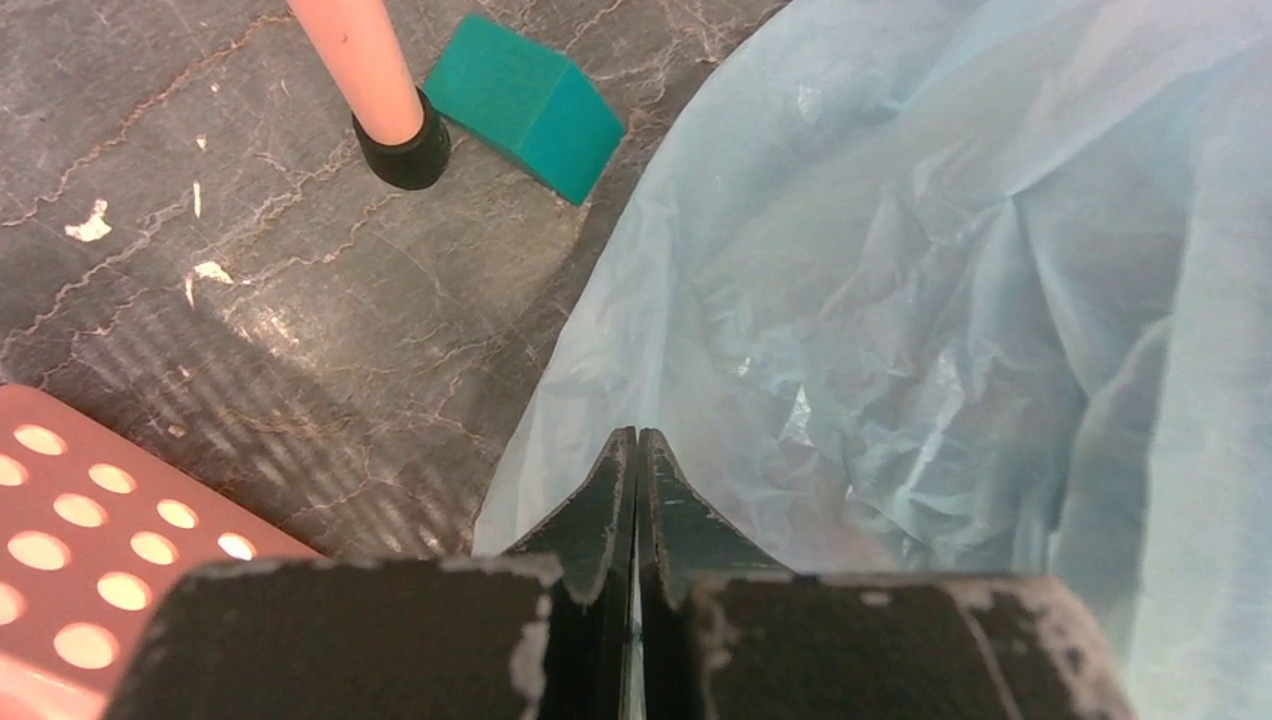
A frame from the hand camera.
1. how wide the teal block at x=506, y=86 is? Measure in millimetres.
Roughly 26 millimetres
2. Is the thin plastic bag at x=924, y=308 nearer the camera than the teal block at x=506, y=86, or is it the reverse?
The teal block
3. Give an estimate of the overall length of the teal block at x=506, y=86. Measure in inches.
Roughly 1.9 inches
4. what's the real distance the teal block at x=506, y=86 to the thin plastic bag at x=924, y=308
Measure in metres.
Roughly 0.123 metres
